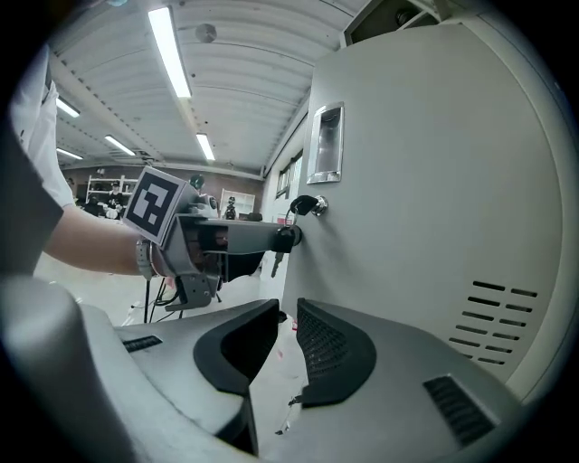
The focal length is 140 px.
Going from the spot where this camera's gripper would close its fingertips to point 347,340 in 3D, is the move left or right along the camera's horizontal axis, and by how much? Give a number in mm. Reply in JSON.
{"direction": "right", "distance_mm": 36}

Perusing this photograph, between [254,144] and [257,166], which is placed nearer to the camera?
[254,144]

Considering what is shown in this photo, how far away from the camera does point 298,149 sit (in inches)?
96.33

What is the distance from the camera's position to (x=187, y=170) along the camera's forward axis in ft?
11.48

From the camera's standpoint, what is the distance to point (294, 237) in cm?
14.3

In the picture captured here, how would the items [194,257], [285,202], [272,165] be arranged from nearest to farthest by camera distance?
[194,257] < [285,202] < [272,165]

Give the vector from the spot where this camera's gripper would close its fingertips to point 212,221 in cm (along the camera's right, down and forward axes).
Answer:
(-6.5, -6.1, 1.0)

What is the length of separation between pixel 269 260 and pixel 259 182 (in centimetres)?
348.0

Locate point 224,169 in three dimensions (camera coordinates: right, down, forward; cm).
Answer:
(-200.1, -186.4, 377.5)

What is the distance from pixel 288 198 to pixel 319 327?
115.80 inches

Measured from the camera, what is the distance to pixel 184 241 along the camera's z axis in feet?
0.33

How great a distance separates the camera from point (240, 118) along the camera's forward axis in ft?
6.47

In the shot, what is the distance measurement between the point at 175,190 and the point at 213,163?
4699mm

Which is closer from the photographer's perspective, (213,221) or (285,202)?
(213,221)

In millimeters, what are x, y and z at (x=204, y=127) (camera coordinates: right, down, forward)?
(-1751, -2108, 2158)

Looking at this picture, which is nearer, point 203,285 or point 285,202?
point 203,285

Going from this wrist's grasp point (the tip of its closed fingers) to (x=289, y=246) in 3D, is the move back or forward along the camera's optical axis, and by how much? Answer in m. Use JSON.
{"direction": "forward", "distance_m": 0.036}

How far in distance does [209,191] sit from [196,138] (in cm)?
169.7

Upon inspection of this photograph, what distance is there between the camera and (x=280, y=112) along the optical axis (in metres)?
1.81

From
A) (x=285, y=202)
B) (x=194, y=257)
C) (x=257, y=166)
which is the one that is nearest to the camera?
(x=194, y=257)

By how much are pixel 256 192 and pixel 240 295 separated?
3.35 metres

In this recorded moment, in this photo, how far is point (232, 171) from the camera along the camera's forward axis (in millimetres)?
3867

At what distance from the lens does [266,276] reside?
4.833ft

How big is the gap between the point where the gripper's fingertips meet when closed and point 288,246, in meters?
0.05

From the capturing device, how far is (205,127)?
2166mm

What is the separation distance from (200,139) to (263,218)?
7.834 ft

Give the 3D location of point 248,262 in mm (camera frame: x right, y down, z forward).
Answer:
(-54, 43, 172)
